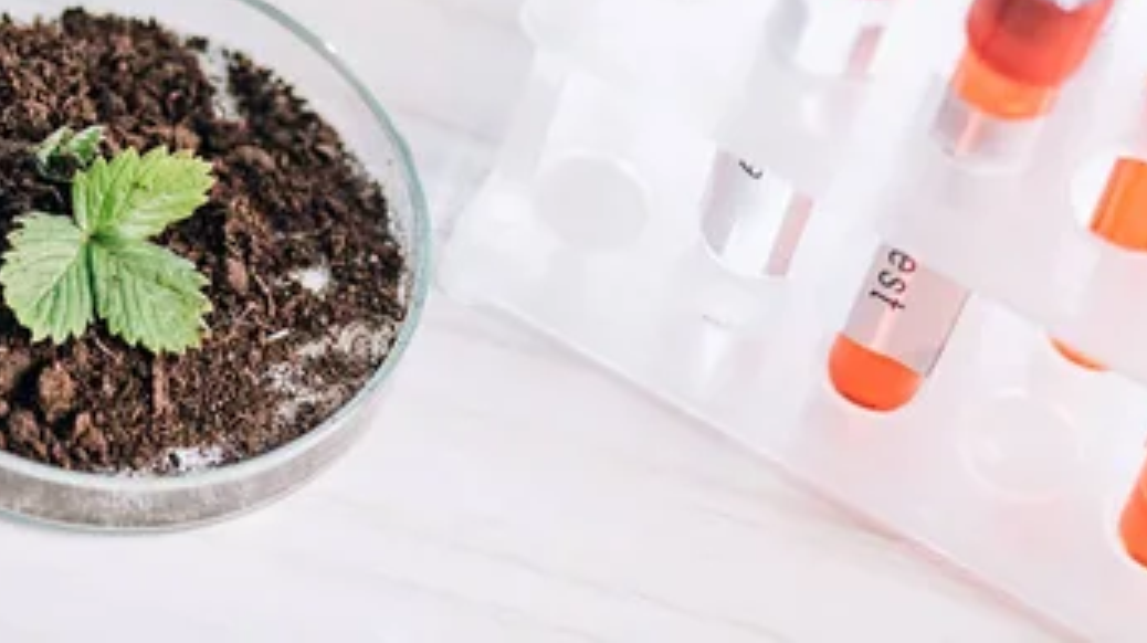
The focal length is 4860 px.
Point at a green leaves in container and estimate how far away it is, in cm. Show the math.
Position in the image: (114, 256)
Endpoints: (28, 329), (210, 170)
Size in the image = √((210 - 28)² + (329 - 170)²) = 242 px
Physical size ≈ 3.7 cm
Distance from the camera = focal length × physical size / size in the image = 4860 × 3.7 / 242 = 74.3 cm
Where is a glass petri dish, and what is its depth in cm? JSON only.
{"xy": [193, 21], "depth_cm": 78.7}
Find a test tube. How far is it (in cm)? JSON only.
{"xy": [969, 117], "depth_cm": 71.8}
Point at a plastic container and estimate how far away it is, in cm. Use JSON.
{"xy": [883, 177], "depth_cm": 72.2}
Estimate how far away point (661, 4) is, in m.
0.742
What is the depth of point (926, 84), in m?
0.734
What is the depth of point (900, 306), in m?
0.743
